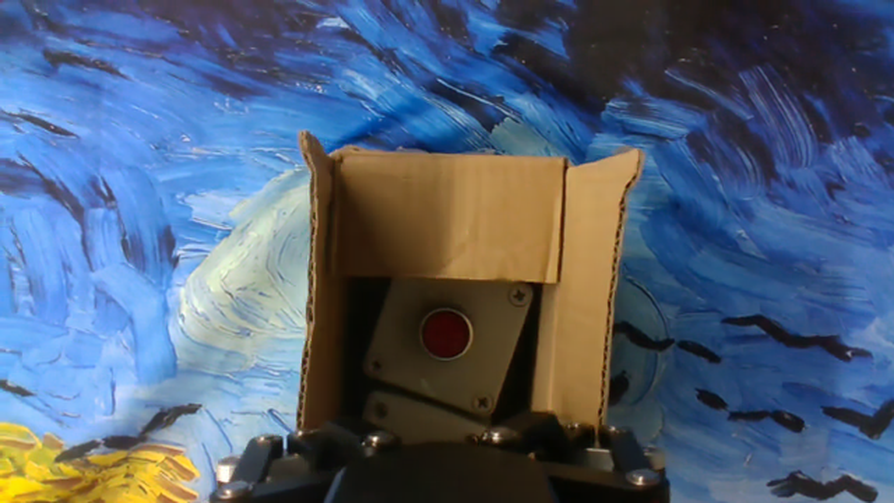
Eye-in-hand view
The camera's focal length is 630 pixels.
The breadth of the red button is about 2.6 cm.
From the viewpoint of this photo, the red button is 32.6 cm away.
